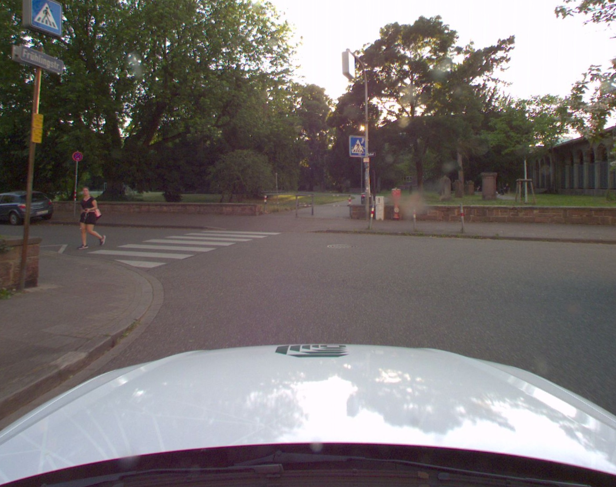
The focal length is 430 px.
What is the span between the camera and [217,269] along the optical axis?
798cm

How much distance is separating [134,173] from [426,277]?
19150mm

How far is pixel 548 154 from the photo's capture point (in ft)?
185

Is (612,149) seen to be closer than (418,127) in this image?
Yes

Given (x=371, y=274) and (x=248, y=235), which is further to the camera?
(x=248, y=235)

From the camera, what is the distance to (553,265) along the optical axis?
7.88 m

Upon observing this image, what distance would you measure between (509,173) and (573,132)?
39.8 metres

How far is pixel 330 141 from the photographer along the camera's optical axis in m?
70.3

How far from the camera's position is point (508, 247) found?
9982 millimetres

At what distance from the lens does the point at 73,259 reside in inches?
373

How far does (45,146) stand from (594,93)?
96.9 feet

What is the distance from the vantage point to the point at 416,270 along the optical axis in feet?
24.5

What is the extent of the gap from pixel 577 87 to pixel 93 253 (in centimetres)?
1555

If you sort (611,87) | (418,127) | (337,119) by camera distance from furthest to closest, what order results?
(337,119)
(418,127)
(611,87)

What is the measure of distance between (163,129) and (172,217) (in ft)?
35.6

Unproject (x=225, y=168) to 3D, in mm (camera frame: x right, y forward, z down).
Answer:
(-4032, 20489, -3596)

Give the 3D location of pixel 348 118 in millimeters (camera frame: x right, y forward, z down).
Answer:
(3092, 32251, -9489)

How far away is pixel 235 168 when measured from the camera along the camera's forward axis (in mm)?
20658

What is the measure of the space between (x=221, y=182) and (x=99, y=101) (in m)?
7.20

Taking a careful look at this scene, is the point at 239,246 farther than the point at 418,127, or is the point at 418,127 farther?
the point at 418,127

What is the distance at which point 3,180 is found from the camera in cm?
2742

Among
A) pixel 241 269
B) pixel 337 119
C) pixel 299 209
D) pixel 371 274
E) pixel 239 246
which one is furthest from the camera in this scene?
pixel 337 119

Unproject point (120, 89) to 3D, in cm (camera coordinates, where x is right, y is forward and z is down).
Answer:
(-1002, 2189, -802)
